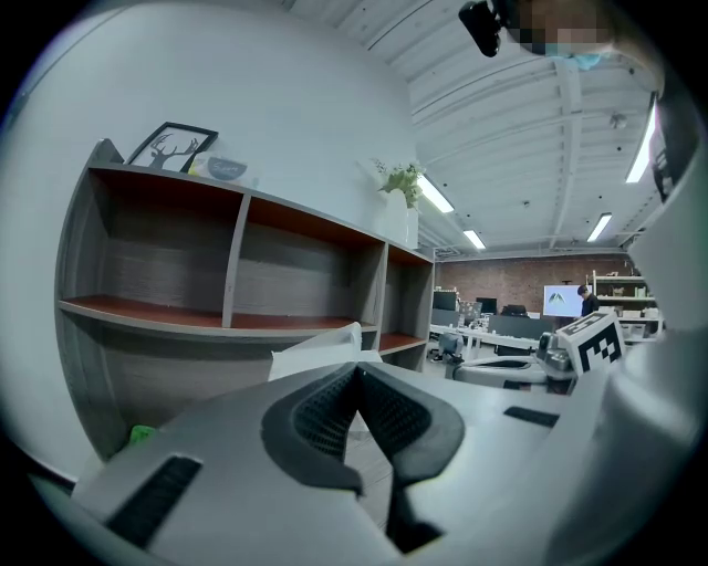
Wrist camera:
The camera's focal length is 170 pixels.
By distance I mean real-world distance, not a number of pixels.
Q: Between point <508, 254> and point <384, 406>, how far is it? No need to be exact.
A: 5.72 m
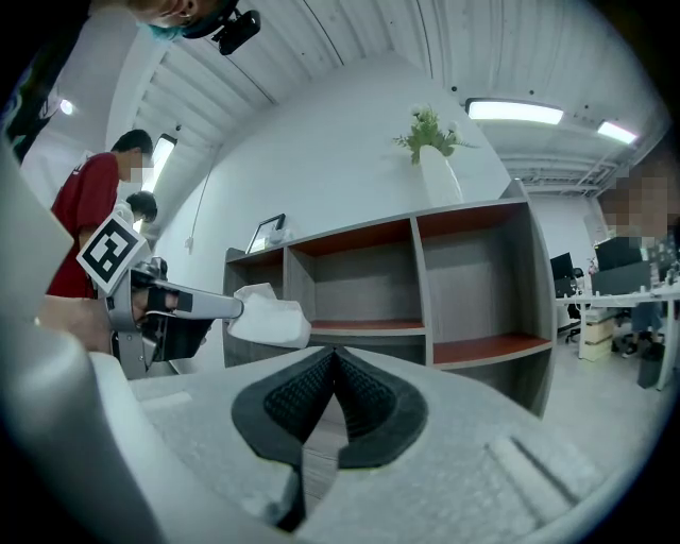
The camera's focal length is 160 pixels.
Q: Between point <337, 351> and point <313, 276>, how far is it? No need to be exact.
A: 0.40 m
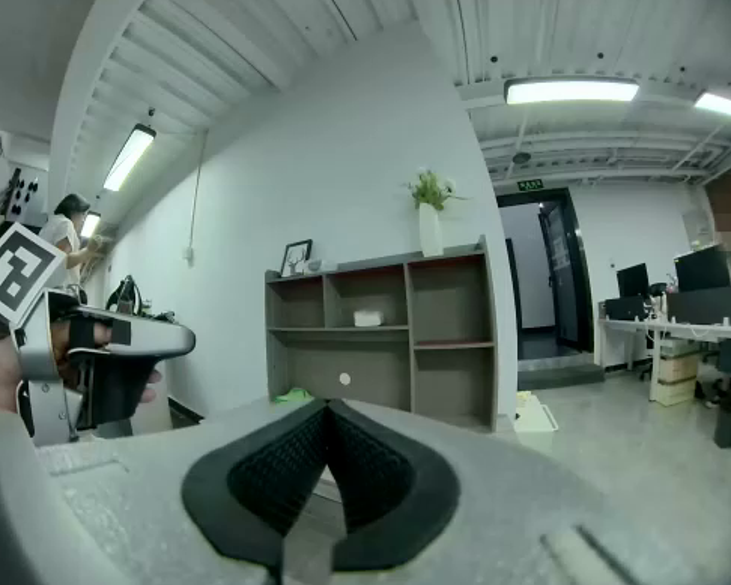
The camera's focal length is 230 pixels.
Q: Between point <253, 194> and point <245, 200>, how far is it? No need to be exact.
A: 0.07 m
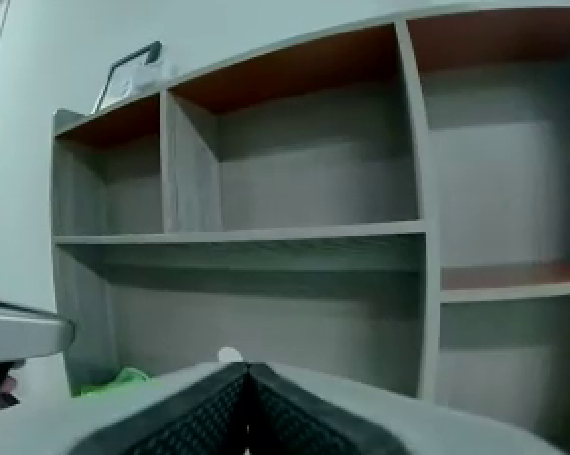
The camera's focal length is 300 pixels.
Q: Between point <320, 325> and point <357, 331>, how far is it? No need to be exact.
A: 0.06 m
